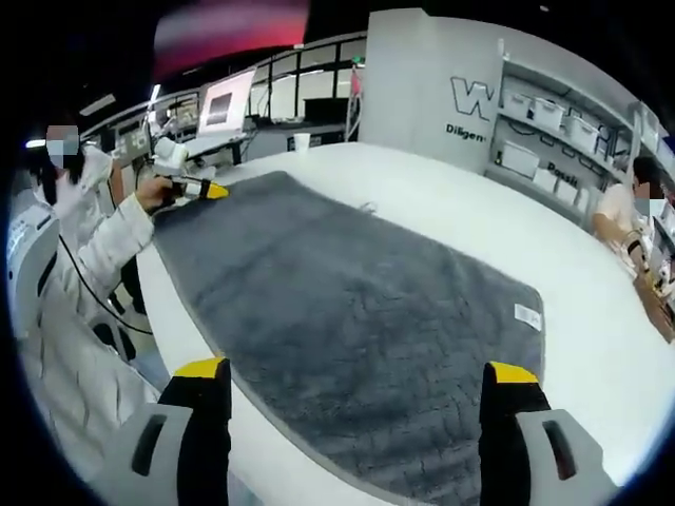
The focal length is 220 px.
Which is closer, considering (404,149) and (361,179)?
(361,179)

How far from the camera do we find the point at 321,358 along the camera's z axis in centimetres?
18.9

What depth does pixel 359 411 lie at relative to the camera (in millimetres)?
151

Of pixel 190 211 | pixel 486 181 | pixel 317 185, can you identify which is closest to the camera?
pixel 190 211

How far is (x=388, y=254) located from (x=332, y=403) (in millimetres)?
217

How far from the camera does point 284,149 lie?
7.030ft

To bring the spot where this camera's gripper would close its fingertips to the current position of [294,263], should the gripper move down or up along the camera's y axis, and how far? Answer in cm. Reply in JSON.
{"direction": "up", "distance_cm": 5.5}

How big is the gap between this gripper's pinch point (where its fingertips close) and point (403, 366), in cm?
8.0

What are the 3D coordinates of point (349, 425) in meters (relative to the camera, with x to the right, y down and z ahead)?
(0.001, 0.127, 0.142)

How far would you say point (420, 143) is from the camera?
94.94 inches

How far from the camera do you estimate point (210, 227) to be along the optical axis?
1.184 feet

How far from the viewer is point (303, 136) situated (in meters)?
0.837

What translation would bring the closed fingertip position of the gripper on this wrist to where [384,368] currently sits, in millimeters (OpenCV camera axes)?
(21, 39, 56)

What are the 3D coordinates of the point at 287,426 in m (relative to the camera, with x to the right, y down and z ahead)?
(-0.048, 0.130, 0.138)

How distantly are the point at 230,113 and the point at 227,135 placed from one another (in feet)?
0.309

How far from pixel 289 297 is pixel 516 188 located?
8.254 ft

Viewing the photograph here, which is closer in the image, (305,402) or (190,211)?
(305,402)

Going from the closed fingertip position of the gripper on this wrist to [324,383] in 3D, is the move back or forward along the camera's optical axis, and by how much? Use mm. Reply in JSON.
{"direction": "forward", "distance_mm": 43}

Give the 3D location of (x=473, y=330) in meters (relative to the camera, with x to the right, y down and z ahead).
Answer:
(0.140, 0.076, 0.216)

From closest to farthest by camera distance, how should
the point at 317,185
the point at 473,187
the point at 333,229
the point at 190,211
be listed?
the point at 333,229, the point at 190,211, the point at 317,185, the point at 473,187

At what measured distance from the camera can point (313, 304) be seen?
240 mm

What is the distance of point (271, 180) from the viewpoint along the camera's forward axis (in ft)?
1.538

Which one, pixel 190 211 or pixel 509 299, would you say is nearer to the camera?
pixel 509 299

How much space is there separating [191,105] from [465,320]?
5.376 m

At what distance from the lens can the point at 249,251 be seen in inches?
12.11

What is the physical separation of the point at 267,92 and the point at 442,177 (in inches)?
218.40

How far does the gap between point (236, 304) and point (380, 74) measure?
316.7 cm
